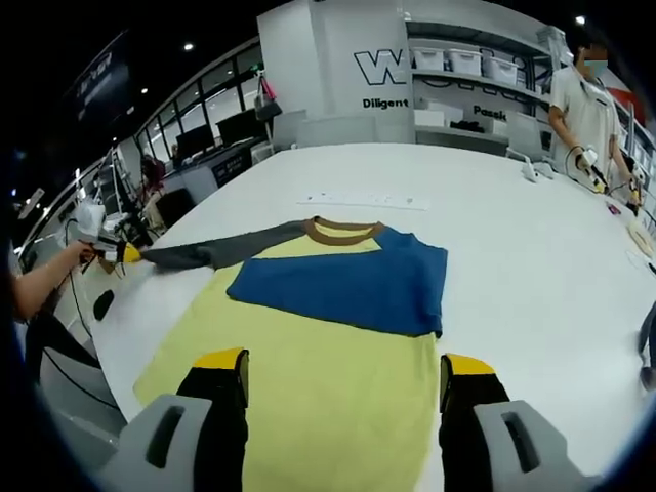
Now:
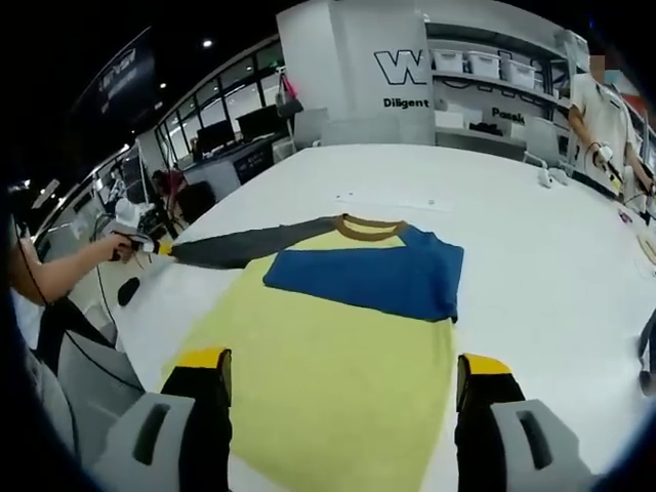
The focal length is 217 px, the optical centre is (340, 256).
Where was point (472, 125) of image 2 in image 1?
[452, 123]
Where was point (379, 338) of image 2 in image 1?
[353, 357]
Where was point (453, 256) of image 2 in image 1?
[436, 260]
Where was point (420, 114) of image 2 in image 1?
[400, 113]
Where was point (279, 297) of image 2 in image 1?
[245, 312]
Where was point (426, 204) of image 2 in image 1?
[404, 202]
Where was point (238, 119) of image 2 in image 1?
[218, 124]
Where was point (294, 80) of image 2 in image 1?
[273, 83]
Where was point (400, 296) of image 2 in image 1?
[376, 307]
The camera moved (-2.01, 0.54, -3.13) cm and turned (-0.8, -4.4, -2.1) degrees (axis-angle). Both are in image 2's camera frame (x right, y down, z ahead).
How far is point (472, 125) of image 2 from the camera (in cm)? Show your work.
In image 1: (452, 123)
Lens distortion: too large to triangulate
Estimated depth ≈ 146.5 cm
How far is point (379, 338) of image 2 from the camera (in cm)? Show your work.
In image 1: (353, 357)
Lens distortion: too large to triangulate
Estimated depth ≈ 23.6 cm
